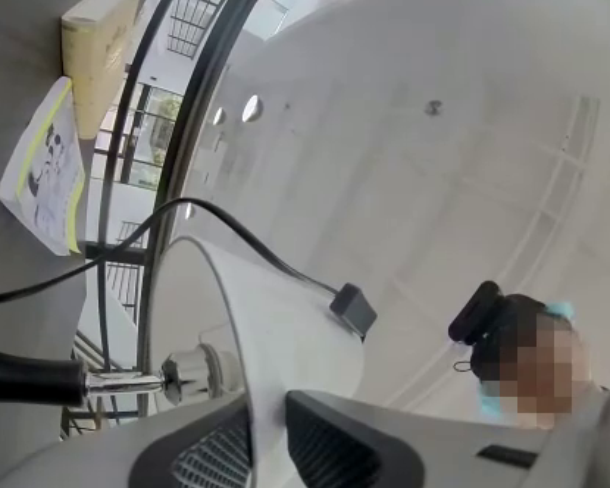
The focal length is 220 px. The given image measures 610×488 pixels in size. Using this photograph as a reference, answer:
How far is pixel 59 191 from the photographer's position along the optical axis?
220mm

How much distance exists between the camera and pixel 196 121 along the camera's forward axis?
0.624 metres

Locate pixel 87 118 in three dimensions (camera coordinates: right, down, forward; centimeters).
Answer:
(-33.5, -23.0, 24.2)

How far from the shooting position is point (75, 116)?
0.215 metres

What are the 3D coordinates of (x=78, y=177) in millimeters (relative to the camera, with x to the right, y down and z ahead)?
(-425, -156, 297)

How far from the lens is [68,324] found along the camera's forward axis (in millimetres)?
336

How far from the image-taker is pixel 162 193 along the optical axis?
2.155ft

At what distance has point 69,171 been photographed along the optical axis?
0.248 m

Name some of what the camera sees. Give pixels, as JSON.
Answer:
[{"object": "white shade", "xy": [269, 325]}]

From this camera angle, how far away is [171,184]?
659 mm

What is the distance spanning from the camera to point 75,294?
0.401m
